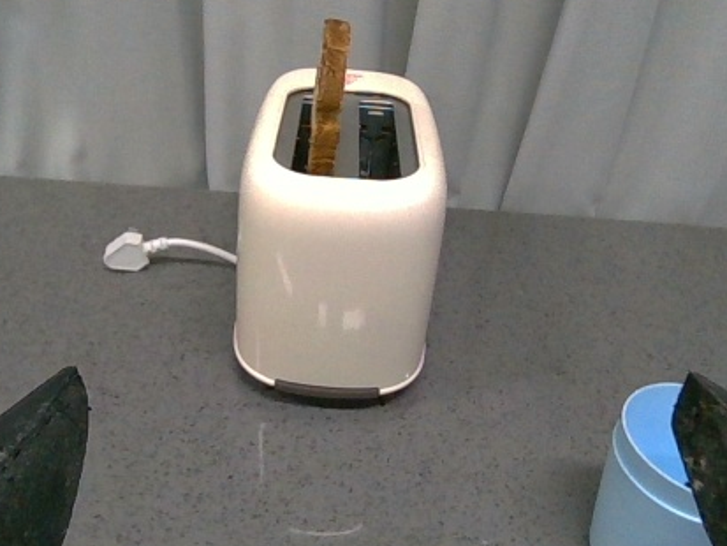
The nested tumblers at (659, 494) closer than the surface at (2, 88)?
Yes.

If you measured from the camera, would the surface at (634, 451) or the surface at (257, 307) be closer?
The surface at (634, 451).

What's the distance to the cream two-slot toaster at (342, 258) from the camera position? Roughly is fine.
42cm.

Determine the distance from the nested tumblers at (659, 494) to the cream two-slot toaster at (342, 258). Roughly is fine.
21cm.

